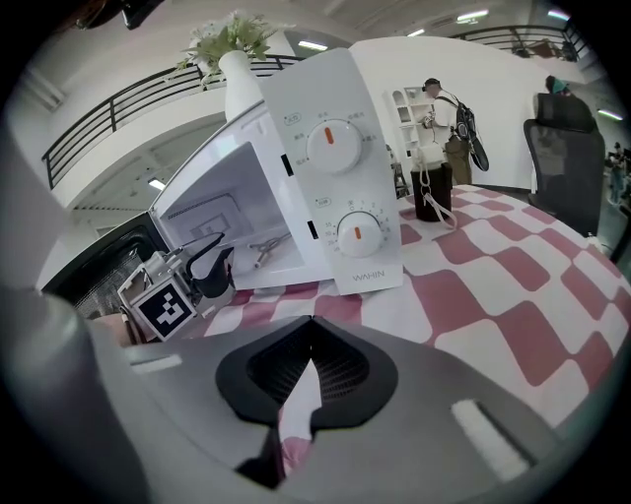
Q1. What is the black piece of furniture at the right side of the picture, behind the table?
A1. It is an office chair with a headrest.

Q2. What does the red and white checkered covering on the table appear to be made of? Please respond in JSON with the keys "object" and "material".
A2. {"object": "checkered table covering", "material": "fabric"}

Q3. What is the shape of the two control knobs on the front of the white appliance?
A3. The two knobs are round.

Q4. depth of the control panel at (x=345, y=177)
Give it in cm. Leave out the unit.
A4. 11.1

